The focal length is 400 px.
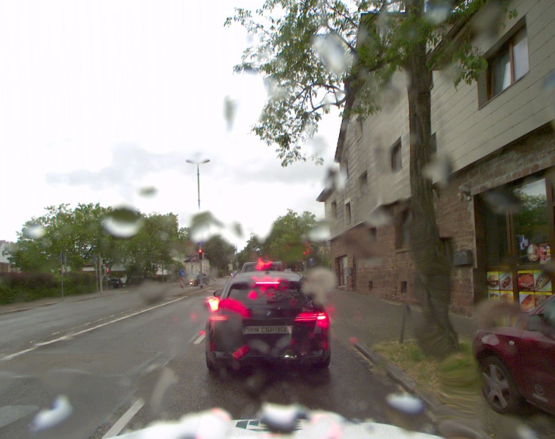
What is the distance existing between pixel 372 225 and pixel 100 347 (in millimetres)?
13256

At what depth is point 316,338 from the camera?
5264mm

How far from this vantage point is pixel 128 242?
55.2m

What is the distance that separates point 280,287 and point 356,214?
49.9ft

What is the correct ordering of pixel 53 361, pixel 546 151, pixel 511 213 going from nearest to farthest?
pixel 53 361 → pixel 546 151 → pixel 511 213

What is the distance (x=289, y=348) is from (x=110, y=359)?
344 cm

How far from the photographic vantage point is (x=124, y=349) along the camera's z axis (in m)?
7.57

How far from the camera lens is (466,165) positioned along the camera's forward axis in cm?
1006

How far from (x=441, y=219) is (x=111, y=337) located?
946 cm

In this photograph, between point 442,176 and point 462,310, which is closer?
point 462,310

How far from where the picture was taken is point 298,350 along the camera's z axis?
5.28 meters

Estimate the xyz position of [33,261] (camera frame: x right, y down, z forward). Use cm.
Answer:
(-3068, 528, 4868)

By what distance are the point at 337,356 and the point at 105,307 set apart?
1518 centimetres

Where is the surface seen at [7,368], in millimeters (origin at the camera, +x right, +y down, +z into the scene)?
(-4469, 2418, 6171)

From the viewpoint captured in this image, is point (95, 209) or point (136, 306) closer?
point (136, 306)

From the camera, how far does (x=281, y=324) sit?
208 inches

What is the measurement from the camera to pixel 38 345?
26.5 ft

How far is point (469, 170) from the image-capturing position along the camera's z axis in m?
10.3

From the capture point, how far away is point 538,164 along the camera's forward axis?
25.9 feet

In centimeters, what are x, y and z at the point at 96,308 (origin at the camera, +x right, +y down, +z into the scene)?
(-822, 395, 1735)

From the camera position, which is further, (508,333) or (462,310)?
(462,310)

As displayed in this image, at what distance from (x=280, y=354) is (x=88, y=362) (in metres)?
3.53

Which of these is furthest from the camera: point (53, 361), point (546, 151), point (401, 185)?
point (401, 185)
